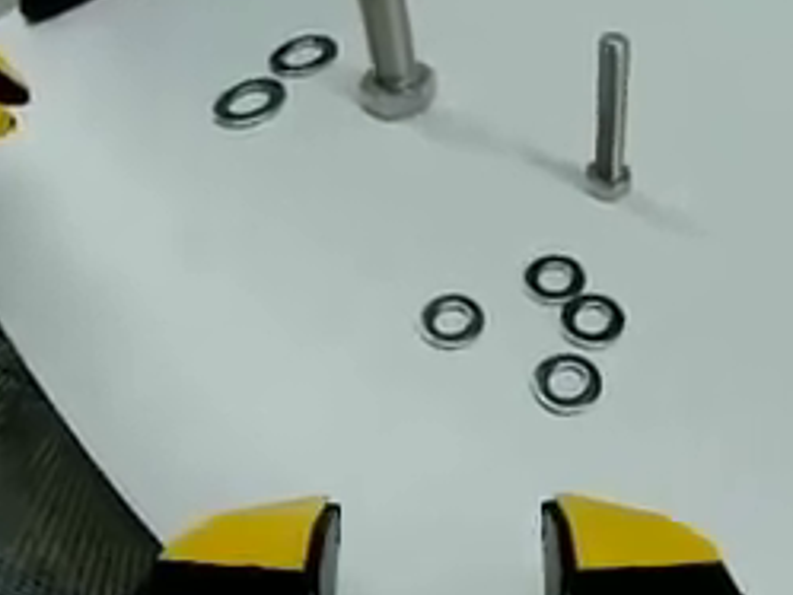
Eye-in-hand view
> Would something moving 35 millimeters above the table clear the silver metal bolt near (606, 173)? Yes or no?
no
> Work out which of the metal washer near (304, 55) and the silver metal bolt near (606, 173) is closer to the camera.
silver metal bolt
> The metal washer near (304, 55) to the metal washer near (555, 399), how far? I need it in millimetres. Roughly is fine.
229
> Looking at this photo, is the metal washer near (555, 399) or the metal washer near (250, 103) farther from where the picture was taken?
metal washer near (250, 103)
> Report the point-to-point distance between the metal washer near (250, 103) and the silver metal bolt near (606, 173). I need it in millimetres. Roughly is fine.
173
